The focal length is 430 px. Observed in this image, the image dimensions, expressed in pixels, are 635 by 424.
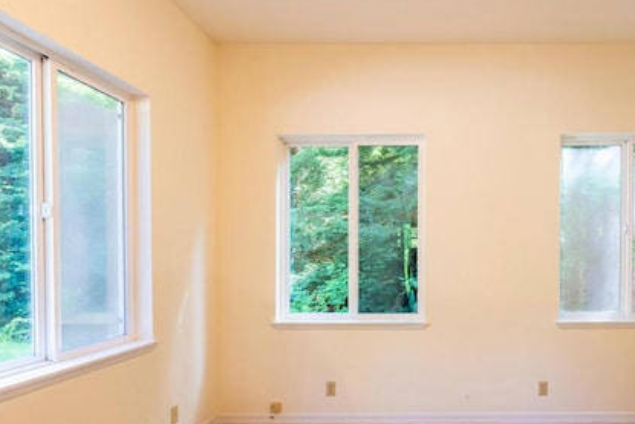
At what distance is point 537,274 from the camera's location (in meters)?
2.98

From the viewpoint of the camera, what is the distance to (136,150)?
270 cm

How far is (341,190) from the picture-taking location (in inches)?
134

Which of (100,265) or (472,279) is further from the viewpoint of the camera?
(472,279)

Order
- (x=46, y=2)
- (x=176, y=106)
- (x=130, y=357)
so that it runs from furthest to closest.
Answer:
(x=176, y=106) > (x=130, y=357) > (x=46, y=2)

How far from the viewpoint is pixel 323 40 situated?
3.27 m

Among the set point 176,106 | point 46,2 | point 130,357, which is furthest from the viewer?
point 176,106

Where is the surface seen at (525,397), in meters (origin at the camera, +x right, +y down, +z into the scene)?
(1.55, 1.38, 2.94)

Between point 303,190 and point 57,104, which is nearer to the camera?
point 57,104

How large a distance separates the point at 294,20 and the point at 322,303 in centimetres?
205

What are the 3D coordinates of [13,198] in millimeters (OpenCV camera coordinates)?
(-1213, -49, 1973)

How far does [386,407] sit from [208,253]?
1.74 m

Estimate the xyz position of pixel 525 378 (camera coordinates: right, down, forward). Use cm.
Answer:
(155, 125, 295)

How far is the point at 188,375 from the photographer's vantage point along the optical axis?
2975mm

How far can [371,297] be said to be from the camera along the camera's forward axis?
330 cm

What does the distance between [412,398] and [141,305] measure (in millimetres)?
1955

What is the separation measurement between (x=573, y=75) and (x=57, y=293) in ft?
11.4

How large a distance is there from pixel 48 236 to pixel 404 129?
227 cm

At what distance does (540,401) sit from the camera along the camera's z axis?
9.57 ft

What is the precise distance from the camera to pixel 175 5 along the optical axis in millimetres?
2938

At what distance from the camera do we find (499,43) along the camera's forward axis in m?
3.08

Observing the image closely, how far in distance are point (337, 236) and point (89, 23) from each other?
6.51 feet

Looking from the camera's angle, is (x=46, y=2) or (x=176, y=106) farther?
(x=176, y=106)
